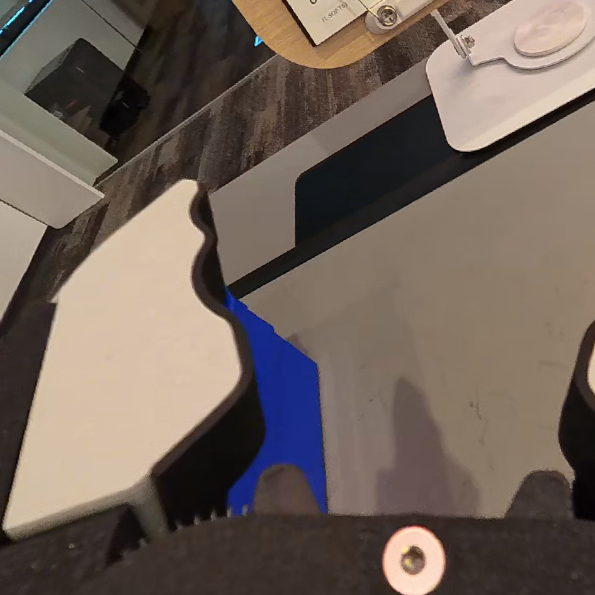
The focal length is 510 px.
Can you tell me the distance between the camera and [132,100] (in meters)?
3.790

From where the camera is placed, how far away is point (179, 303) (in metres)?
0.092

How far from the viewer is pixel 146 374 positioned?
0.082 meters

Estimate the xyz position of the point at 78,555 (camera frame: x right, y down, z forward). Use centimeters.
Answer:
(-2.1, 2.5, 6.5)

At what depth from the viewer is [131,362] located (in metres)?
0.084

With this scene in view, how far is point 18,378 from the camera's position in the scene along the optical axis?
8.5 cm

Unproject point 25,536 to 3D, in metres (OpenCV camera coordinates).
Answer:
(-0.027, 0.024, 0.069)

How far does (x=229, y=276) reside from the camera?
510mm

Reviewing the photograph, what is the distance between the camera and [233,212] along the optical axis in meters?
0.566

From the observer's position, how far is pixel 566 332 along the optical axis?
259mm

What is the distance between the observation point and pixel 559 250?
11.01 inches
